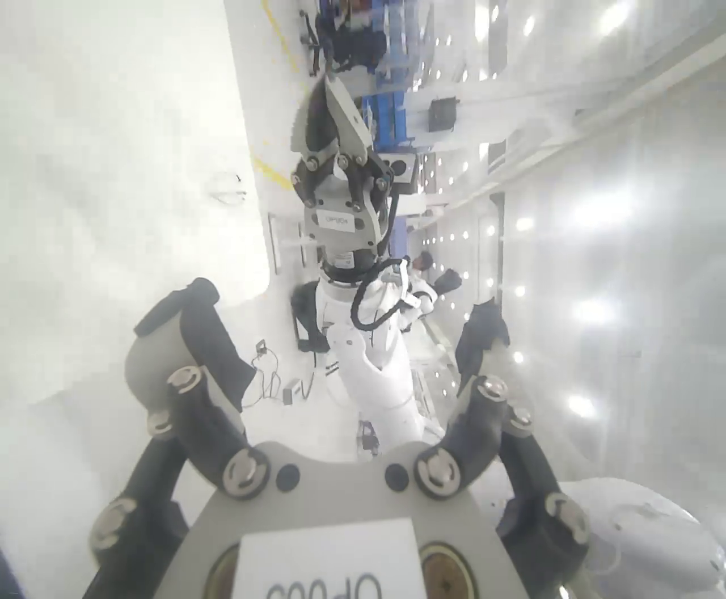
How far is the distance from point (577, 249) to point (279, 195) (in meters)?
5.113

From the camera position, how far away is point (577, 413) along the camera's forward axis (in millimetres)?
4474

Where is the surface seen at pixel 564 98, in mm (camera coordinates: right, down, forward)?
(3676, -3404, 4325)

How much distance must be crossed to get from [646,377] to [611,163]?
3279 millimetres

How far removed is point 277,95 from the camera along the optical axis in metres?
2.339

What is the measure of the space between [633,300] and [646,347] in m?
0.698

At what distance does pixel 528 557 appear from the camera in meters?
0.060

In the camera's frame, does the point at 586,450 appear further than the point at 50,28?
Yes

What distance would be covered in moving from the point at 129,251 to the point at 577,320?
5968mm

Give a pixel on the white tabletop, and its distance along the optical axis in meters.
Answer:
[114, 170], 0.238 meters

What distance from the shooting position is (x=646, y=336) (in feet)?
11.963

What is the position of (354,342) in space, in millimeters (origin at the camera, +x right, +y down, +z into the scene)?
(6, 54, 303)

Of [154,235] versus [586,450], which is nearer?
[154,235]

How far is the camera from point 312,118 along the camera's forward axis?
166 millimetres

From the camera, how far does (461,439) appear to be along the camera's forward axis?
0.070 m

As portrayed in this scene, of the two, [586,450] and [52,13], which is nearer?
[52,13]

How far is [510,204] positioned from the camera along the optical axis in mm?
5621

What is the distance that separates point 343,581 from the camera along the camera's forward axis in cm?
4.5
